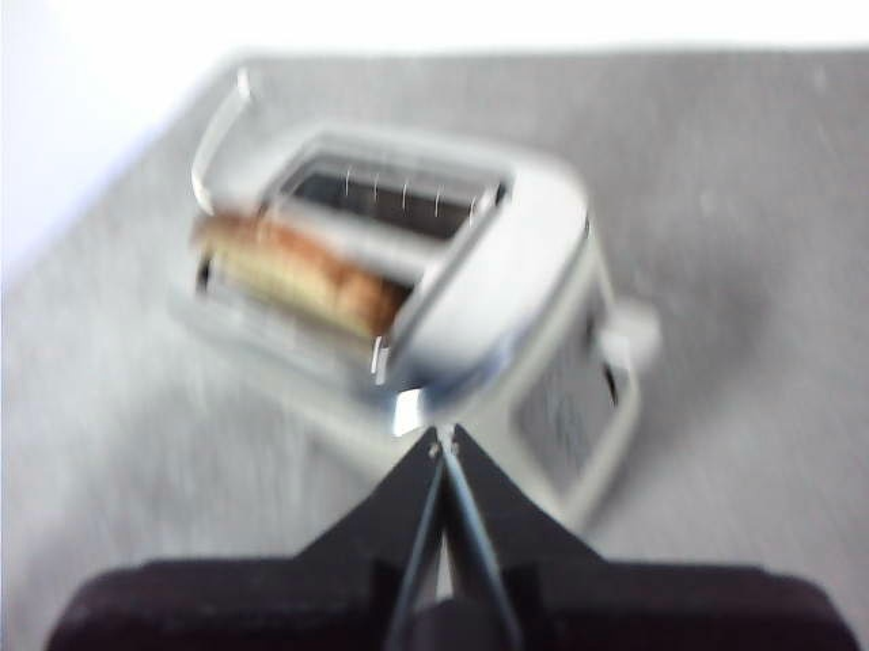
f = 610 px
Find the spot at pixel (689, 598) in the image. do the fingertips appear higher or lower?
Higher.
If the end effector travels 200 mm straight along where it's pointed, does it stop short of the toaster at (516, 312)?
No.
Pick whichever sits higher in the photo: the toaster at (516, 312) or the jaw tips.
The toaster at (516, 312).
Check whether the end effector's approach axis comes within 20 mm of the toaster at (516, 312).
No.
